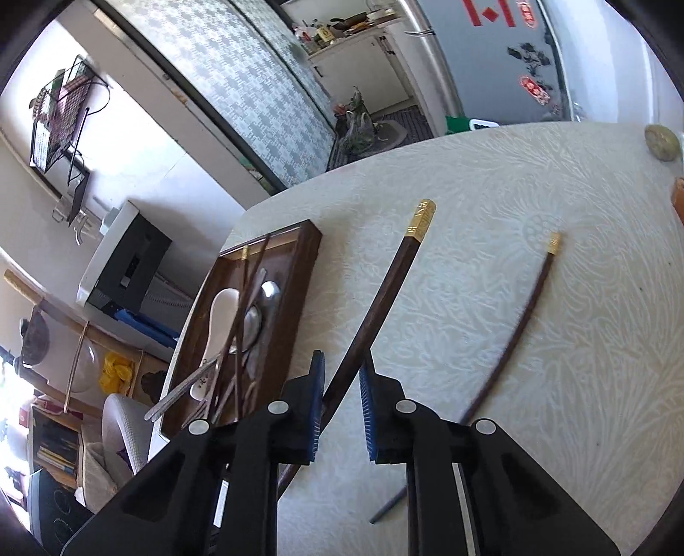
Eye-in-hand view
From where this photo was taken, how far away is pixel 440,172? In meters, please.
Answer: approximately 0.260 m
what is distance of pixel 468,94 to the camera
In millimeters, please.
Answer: approximately 530 mm
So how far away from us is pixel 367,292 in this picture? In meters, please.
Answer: approximately 0.228 m
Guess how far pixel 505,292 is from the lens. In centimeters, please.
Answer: approximately 16.3 cm
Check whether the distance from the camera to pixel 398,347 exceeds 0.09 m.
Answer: yes
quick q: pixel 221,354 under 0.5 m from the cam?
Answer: yes
